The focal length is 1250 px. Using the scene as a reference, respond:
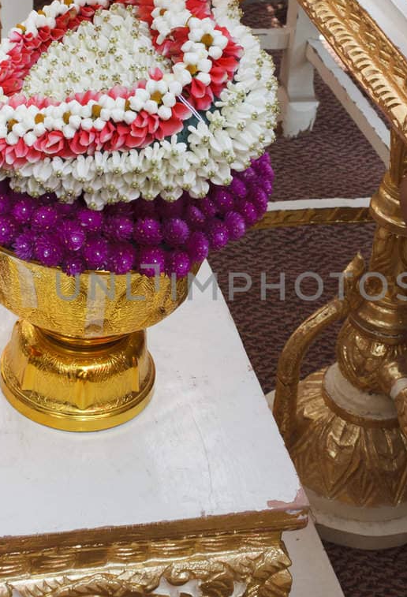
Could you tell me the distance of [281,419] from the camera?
1.44 metres

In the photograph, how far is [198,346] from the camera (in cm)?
105

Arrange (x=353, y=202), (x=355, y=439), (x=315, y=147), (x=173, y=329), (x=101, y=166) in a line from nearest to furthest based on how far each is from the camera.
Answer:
(x=101, y=166), (x=173, y=329), (x=355, y=439), (x=353, y=202), (x=315, y=147)

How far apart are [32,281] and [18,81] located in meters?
0.14

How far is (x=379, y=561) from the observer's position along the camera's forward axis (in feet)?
4.58

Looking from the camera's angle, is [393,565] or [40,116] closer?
[40,116]

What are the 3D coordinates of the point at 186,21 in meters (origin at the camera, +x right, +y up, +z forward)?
(-0.01, 0.19, 0.86)

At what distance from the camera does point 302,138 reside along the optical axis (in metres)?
2.09

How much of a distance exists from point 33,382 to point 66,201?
178 mm

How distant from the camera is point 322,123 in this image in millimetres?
2146

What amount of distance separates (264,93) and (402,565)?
0.72 m

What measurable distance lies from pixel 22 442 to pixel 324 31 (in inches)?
15.2

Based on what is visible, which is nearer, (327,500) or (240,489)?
(240,489)

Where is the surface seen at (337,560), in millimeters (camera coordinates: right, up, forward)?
(149, -291, 1393)

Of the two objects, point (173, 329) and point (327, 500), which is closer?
point (173, 329)

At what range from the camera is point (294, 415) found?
1.43 meters

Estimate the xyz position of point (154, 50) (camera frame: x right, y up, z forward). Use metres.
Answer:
(-0.03, 0.17, 0.87)

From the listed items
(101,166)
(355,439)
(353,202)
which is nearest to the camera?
(101,166)

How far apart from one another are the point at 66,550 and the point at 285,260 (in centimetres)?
95

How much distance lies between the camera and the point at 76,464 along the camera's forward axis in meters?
0.93

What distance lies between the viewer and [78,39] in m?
0.89

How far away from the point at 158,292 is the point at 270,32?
1205 mm

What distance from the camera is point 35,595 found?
0.91 meters
